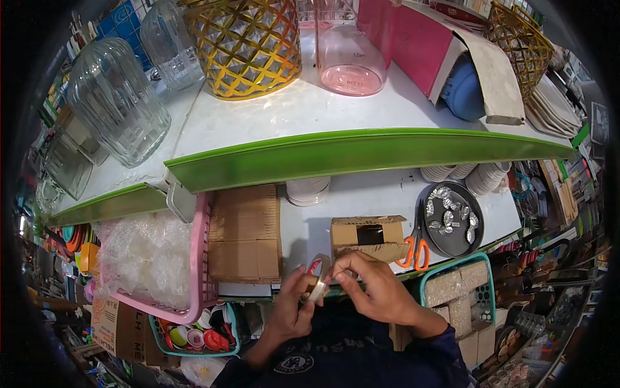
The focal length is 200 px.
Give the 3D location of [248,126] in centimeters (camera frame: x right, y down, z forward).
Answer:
(-4.9, -4.9, 13.5)

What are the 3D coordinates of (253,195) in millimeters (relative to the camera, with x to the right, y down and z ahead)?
(-136, 8, 428)

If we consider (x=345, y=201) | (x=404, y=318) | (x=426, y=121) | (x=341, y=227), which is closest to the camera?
(x=426, y=121)

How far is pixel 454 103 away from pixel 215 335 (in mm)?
919

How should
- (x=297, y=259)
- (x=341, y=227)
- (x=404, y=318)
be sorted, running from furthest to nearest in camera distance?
(x=297, y=259), (x=341, y=227), (x=404, y=318)

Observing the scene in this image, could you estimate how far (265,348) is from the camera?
0.865 feet

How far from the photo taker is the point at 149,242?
37.3cm

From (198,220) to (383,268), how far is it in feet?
1.089

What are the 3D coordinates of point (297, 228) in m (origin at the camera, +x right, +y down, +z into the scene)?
(-0.040, 0.088, 0.469)

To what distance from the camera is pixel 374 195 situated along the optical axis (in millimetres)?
495

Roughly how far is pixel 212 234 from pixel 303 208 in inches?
9.02

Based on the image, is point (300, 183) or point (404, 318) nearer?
point (404, 318)

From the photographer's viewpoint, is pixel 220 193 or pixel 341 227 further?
pixel 220 193

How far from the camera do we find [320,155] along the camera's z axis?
13.1 centimetres

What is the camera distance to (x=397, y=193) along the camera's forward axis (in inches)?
19.47

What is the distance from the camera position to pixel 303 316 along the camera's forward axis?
0.226 metres

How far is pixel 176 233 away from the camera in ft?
1.281

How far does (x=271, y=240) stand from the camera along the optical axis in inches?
15.13

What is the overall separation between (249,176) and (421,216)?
459 millimetres

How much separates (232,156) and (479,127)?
8.61 inches

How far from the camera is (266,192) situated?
0.431 meters

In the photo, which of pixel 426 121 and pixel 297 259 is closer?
pixel 426 121

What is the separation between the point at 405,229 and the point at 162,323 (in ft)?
3.384
